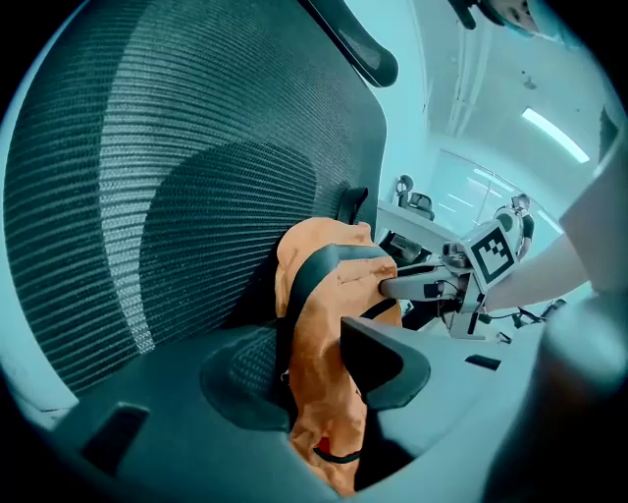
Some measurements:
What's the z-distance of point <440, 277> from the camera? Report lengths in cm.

Looks like 15.8 cm.

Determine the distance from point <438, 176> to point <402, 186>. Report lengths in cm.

They're about 180.4 cm apart.

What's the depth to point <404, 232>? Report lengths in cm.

Roughly 42.0 cm from the viewpoint.

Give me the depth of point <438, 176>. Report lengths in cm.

212.7 cm from the camera.

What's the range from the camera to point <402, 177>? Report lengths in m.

Around 1.240 m.

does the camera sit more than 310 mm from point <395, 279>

no

